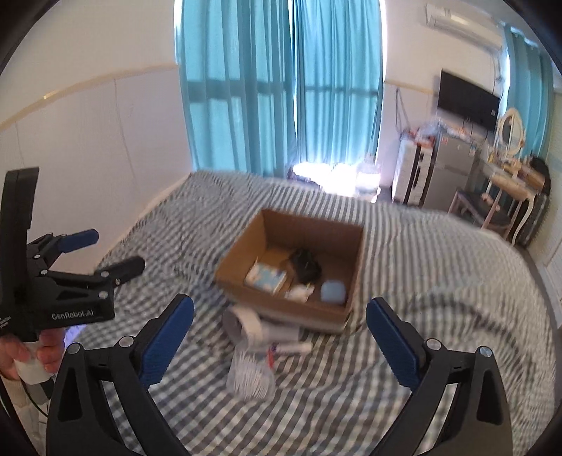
How far back from the lens is the surface at (202, 303)? Tell me briefly. -> Its depth is about 0.388 m.
How far back from the lens is the surface at (265, 300)? Tell me briefly. -> Its depth is about 0.318 m.
How far back from the lens is the surface at (286, 91)? Tell me briefly. -> Its depth is about 1.815 m.
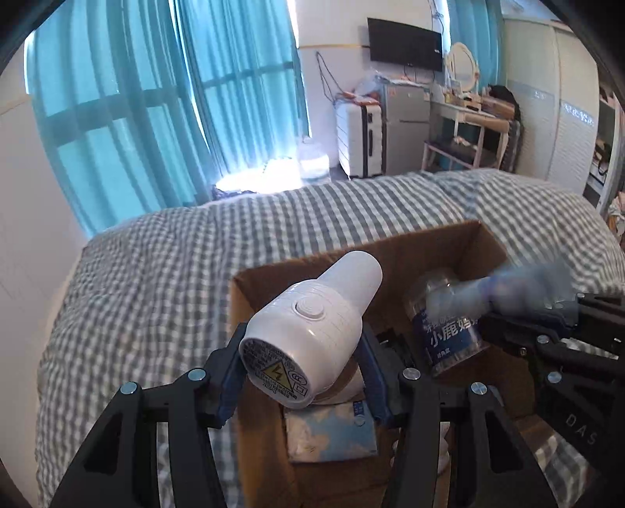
How far back from the lens is the surface at (356, 403)? Tell me briefly. -> Its depth is about 0.169 m.
How far back from the lens is the surface at (269, 417)? Tell me briefly. -> Its depth is about 0.150 m.
How far back from the lens is the surface at (262, 72)? Tell me briefly. -> Its depth is about 1.488 m.
